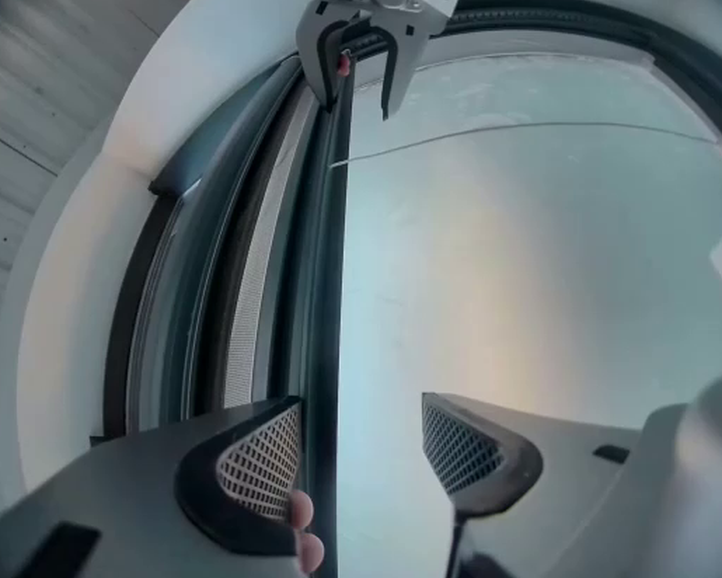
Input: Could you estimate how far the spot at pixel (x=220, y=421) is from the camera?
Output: 60 mm
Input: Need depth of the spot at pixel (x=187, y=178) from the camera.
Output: 572 mm
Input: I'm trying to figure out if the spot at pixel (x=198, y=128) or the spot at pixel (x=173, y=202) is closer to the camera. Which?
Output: The spot at pixel (x=198, y=128)
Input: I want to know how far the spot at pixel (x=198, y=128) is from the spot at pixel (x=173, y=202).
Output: 350 mm
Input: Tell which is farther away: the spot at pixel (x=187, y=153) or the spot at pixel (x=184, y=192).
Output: The spot at pixel (x=184, y=192)
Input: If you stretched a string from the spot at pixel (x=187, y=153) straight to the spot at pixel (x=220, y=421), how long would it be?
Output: 807 mm
